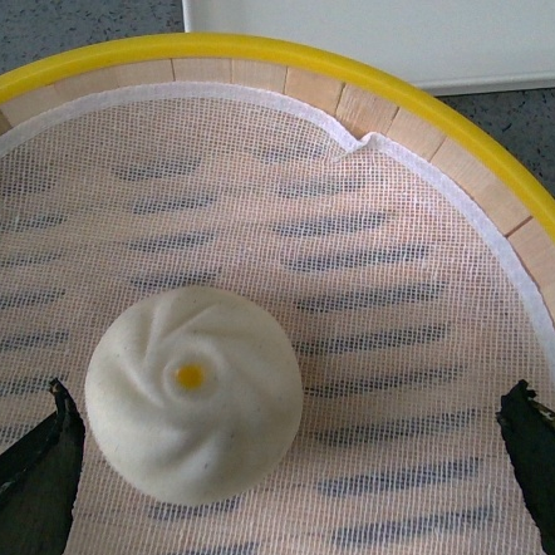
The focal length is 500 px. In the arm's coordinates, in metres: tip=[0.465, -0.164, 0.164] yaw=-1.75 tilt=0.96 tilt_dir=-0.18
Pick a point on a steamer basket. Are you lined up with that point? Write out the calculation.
Steamer basket: at (435, 549)
Going straight down, the gripper lands at: (276, 432)
Offset right in the image ≈ 0.045 m
Offset up in the image ≈ -0.024 m
Image right, in the arm's axes = (cos(yaw), sin(yaw)) = (cos(-1.75), sin(-1.75)) = (-0.178, -0.984)
Image up, in the arm's axes = (-sin(yaw), cos(yaw)) = (0.984, -0.178)
Move = offset right × image right + offset up × image up = 0.045 × (-0.178, -0.984) + (-0.024) × (0.984, -0.178) = (-0.032, -0.040) m
Goal = tip + move = (0.465, -0.164) + (-0.032, -0.040) = (0.433, -0.204) m
Distance to move = √((-0.032)² + (-0.040)²) = 0.051 m
Lined up (within 0.02 m)? 0.051 ≥ 0.02, so no
